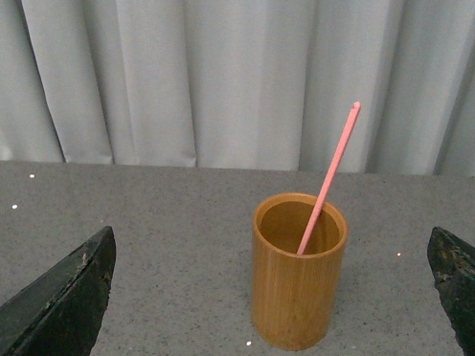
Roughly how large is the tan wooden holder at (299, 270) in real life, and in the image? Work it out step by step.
Physical size ≈ 14.8 cm
Edges: (297, 350), (300, 194)
Apparent size = √((300 − 297)² + (350 − 194)²) = 156 px
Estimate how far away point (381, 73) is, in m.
0.556
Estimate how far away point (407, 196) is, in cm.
56.9
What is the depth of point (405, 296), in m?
0.416
